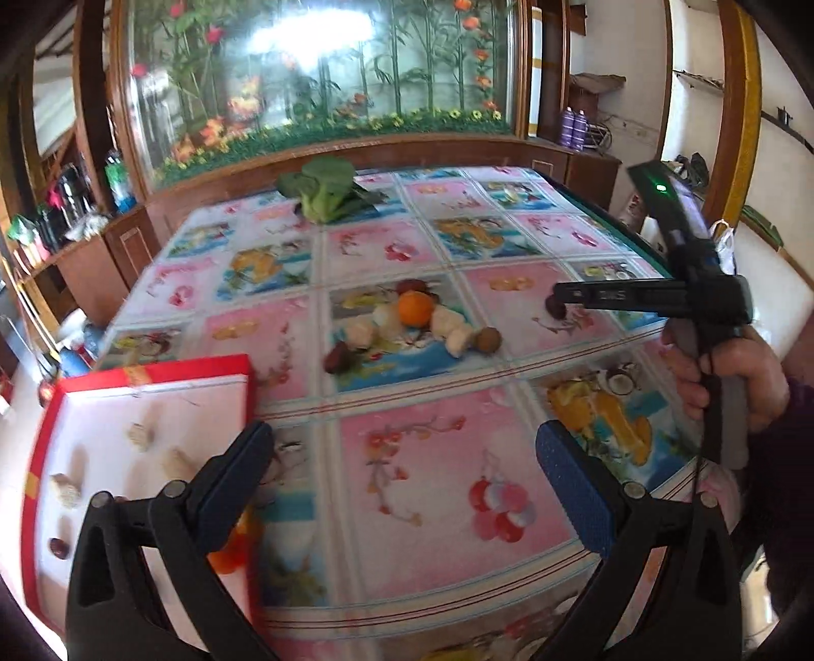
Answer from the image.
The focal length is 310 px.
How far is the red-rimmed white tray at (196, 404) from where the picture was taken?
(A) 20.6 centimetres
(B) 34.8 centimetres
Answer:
(A) 20.6 centimetres
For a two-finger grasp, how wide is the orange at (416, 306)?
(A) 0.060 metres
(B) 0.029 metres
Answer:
(B) 0.029 metres
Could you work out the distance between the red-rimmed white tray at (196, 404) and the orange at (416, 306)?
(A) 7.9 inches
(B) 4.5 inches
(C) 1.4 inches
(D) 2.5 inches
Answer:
(A) 7.9 inches
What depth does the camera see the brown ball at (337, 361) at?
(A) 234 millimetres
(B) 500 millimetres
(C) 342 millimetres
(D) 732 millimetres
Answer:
(A) 234 millimetres
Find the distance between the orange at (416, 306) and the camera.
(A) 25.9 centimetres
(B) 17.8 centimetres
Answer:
(A) 25.9 centimetres
